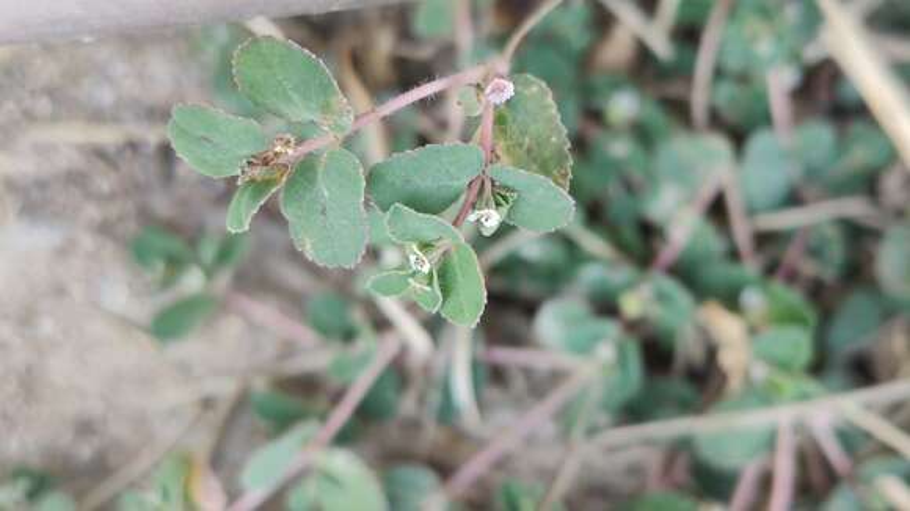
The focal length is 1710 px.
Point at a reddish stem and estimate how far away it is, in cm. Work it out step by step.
Position in the image: (391, 108)
Opposite edges: (284, 159), (485, 65)
Size in pixels = sqrt((485 - 284)**2 + (159 - 65)**2) = 222 px
Physical size ~ 1.5 cm
Distance = focal length * physical size / size in pixels = 1710 * 1.5 / 222 = 11.6 cm
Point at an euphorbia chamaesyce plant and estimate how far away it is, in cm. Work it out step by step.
Position in the image: (397, 182)
Opposite edges: (168, 129), (573, 207)
Size in pixels = sqrt((573 - 168)**2 + (207 - 129)**2) = 412 px
Physical size ~ 2.8 cm
Distance = focal length * physical size / size in pixels = 1710 * 2.8 / 412 = 11.6 cm
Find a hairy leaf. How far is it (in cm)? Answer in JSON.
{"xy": [327, 209], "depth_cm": 11.6}
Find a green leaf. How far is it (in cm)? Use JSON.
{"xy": [291, 83], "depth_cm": 11.8}
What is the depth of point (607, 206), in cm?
17.0
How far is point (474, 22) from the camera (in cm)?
16.4
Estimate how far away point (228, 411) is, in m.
0.171
